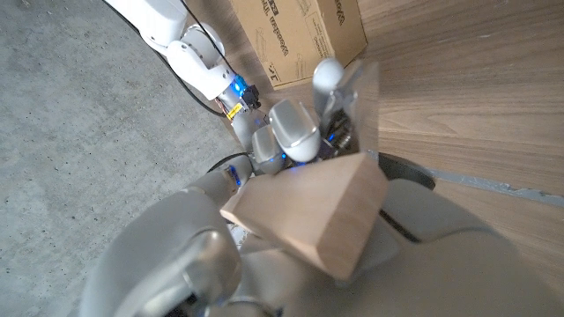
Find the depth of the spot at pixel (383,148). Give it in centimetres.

Close to 36cm.

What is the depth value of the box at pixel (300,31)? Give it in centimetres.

24cm, roughly.

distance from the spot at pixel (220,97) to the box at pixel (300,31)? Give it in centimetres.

Around 19cm.

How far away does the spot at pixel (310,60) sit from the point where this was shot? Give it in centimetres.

The depth is 26cm.

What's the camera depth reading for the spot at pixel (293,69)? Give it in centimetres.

I'd say 29cm.

